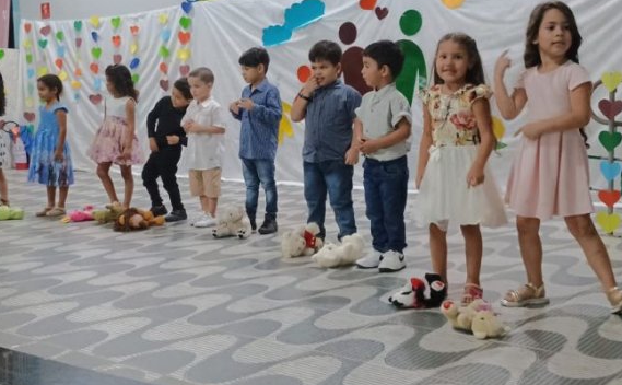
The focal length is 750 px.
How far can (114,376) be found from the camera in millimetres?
2357

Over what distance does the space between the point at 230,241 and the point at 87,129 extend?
5.67m

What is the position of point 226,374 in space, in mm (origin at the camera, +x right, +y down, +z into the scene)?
(-296, 639, 2653)

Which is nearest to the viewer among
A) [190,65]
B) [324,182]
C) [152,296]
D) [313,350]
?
[313,350]

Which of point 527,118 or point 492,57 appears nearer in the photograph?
point 527,118

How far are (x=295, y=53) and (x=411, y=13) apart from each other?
1396mm

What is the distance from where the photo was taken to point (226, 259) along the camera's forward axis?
451cm

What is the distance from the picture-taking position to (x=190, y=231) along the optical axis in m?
5.48

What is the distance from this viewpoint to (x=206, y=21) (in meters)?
8.69

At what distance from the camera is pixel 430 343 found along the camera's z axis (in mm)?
2955

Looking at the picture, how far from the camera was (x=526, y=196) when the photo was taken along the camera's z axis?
3279 millimetres

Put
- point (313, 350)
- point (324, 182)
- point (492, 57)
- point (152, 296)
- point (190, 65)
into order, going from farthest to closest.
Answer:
point (190, 65)
point (492, 57)
point (324, 182)
point (152, 296)
point (313, 350)

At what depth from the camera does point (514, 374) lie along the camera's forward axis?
2618 millimetres

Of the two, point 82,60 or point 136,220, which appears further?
point 82,60

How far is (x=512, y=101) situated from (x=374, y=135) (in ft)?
2.87

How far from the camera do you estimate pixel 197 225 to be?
5.58m

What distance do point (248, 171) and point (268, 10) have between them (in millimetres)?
3190

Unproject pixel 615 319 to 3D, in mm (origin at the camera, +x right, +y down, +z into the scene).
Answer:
(1274, 532, 3199)

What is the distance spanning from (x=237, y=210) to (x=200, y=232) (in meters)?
0.42

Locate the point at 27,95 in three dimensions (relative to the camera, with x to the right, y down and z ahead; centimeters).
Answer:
(-399, -136, 1049)

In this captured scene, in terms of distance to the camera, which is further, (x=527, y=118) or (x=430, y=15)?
(x=430, y=15)

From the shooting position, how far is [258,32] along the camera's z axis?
26.9 ft

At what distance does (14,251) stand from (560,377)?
360 cm
